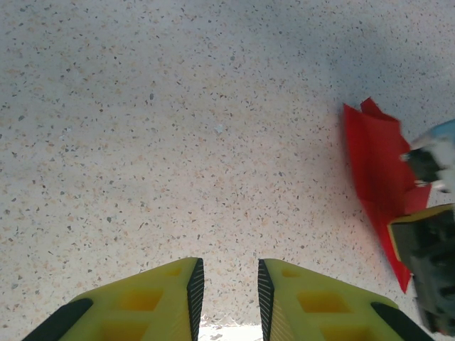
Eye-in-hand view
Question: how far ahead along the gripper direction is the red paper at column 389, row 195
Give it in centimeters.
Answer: 18.6 cm

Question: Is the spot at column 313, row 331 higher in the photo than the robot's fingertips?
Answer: no

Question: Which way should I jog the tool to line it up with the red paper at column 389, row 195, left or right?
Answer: right

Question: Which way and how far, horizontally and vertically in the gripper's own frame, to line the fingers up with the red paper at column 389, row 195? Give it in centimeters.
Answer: 16.9 cm right / 8.6 cm down

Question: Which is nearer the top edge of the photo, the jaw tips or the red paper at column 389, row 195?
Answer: the red paper at column 389, row 195

